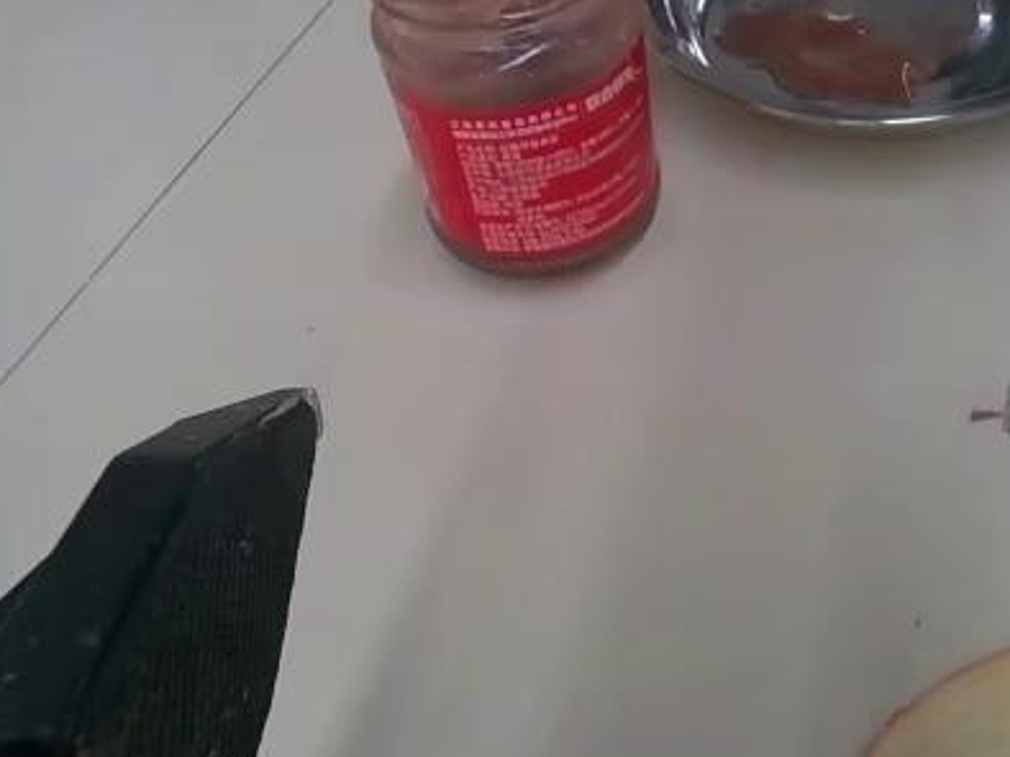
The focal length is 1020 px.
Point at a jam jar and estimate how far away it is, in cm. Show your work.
Position in the image: (511, 60)
Edge pixels: (389, 81), (643, 46)
Size in the image = √((643 − 389)² + (81 − 46)²) = 256 px
Actual size ≈ 5.3 cm
Distance = focal length × actual size ÷ size in the image = 1020 × 5.3 ÷ 256 = 21.1 cm
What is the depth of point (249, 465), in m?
0.082
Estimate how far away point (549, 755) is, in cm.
17.3
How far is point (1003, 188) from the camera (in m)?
0.241
